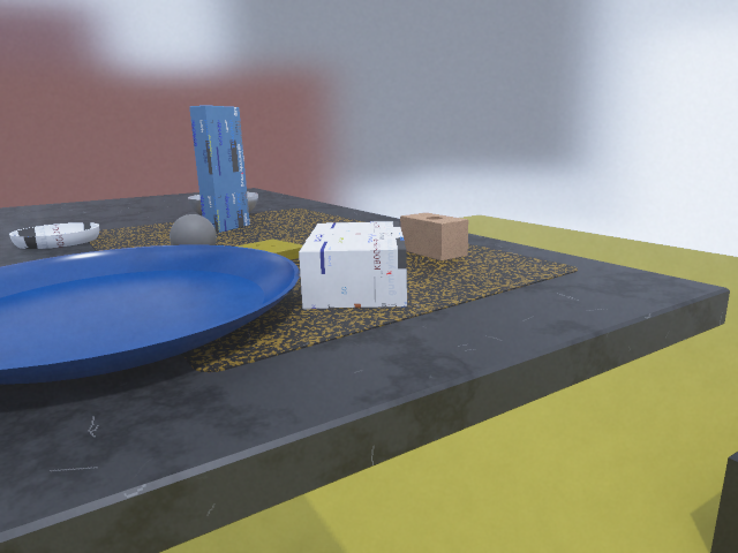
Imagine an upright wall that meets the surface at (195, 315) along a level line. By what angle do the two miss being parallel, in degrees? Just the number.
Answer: 90
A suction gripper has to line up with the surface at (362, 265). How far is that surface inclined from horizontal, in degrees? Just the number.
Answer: 90
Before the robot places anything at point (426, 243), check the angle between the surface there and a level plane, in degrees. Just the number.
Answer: 90
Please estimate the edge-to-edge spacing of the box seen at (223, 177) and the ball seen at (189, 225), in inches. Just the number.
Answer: 5
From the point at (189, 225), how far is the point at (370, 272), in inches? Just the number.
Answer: 9
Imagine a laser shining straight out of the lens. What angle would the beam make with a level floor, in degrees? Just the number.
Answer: 15
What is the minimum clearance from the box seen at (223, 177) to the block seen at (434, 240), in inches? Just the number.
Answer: 10
